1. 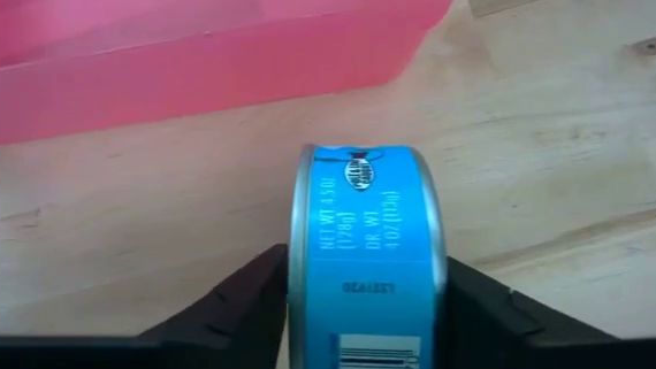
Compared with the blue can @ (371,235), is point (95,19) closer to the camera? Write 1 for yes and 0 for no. 0
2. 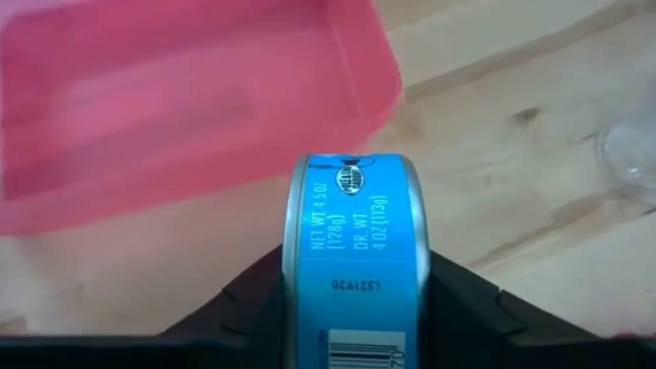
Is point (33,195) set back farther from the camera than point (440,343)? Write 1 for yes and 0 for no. 1
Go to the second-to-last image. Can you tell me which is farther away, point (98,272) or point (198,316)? point (98,272)
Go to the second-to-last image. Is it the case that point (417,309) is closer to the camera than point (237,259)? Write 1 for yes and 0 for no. 1
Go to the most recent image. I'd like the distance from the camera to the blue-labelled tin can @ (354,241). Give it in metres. 0.084 m
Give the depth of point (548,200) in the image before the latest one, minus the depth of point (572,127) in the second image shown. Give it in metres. -0.083 m
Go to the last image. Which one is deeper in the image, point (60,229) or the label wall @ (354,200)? point (60,229)
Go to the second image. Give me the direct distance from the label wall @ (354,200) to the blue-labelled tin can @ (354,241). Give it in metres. 0.011 m
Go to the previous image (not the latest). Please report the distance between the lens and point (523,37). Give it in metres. 0.174 m
